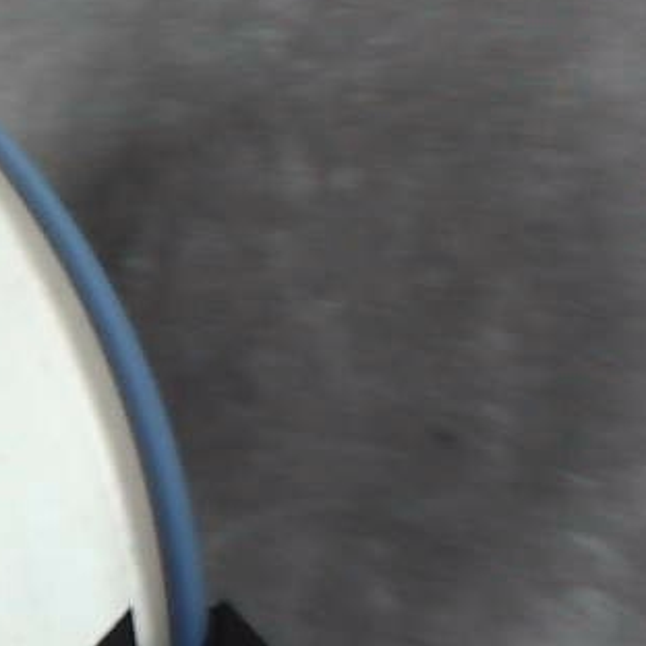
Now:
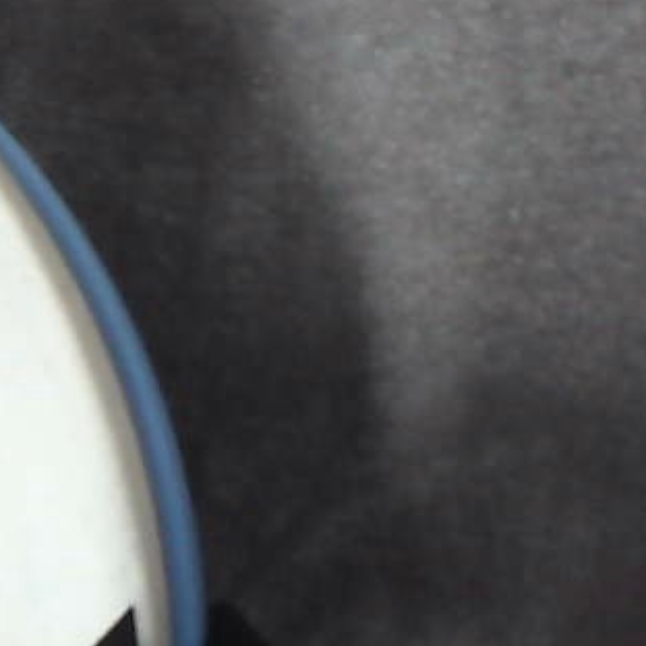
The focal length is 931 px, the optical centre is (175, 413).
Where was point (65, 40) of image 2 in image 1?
hidden
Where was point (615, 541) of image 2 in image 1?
[326, 555]
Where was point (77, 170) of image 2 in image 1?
hidden
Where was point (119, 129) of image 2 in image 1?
hidden
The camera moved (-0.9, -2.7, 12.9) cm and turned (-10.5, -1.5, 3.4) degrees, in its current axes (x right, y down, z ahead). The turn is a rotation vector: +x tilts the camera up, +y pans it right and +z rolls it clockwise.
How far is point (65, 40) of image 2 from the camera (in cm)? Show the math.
Same point in image 1: hidden, so can't triangulate
Depth ≈ 16.7 cm
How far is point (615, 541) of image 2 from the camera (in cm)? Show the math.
Same point in image 1: (326, 555)
Lens distortion: small
With the camera's turn undone = (326, 555) rotated by (10.5, 1.5, -3.4) degrees = (353, 374)
Disparity in x = 353 - 615 = -262 px
Pixels from centre = 353 - 175 = 178 px
Depth = (focal length · move right - pixels from centre · move ahead) / disparity = (931 · (-0.9) - 178 · 12.9) / (-262) = (-837.9 - 2296.2) / (-262) = -3134.1 / (-262) = 12.0 cm
